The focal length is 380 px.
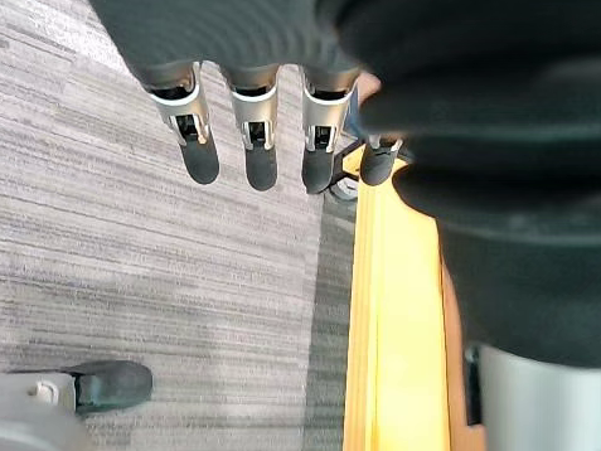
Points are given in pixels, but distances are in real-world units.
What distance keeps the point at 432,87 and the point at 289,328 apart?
67.4 cm

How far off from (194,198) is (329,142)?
0.540m

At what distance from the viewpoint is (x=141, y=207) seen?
23.99 inches

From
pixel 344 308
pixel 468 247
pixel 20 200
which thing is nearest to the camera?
pixel 468 247

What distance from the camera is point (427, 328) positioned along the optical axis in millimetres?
597

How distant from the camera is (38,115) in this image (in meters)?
0.564

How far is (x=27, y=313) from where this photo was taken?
49.0 cm

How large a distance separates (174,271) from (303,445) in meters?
0.375

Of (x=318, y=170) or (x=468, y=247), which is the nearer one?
(x=468, y=247)

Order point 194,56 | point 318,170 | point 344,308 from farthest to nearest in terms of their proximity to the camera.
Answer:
point 344,308 → point 318,170 → point 194,56

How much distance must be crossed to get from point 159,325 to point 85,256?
5.78 inches

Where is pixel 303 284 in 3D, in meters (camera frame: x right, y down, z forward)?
(0.005, 0.115, 0.737)

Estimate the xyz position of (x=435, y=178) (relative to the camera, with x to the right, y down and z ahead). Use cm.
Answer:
(2.3, -0.8, 6.6)

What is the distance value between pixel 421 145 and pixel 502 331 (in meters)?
0.034

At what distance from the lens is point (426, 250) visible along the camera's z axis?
648 millimetres

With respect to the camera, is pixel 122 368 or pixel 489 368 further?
pixel 122 368

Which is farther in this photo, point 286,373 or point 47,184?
point 286,373

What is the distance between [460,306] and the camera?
0.230ft

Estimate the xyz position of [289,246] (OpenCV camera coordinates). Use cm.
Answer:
(-2.2, 4.1, 74.4)

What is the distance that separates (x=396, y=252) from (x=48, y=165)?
536 millimetres

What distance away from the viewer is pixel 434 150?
64mm

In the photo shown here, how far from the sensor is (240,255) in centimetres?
68.0

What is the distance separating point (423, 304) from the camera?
60.7 cm
